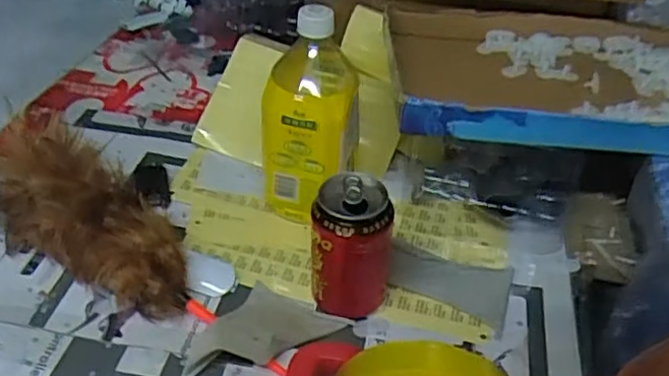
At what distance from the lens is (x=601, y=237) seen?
64.5 centimetres

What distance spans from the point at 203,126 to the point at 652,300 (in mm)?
482

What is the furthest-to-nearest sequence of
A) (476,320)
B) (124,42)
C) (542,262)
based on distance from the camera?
(124,42), (542,262), (476,320)

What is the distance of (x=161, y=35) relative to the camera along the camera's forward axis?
94.6cm

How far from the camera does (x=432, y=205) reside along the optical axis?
662mm

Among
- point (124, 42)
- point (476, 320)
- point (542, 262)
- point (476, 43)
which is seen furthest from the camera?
point (124, 42)

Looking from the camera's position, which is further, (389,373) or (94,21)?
(94,21)

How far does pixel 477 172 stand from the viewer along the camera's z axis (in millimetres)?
620

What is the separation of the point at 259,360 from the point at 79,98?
0.47m

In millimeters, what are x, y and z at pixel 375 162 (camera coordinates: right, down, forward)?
(44, -28, 709)

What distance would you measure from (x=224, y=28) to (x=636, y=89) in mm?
542

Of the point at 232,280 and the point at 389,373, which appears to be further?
the point at 232,280

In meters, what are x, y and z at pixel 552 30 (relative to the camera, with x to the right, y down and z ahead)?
(0.231, -0.166, 0.700)

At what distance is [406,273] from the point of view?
1.936 ft

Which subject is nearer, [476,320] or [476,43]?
[476,320]

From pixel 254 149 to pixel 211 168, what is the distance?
5.2cm

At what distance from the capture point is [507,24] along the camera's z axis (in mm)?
695

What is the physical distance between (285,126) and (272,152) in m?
0.03

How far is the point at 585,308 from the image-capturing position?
0.58 m

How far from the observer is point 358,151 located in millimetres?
691

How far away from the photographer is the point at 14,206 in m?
0.57

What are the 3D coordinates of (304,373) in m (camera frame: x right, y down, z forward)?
(-0.017, 0.108, 0.386)

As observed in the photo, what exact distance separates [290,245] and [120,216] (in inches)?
6.10
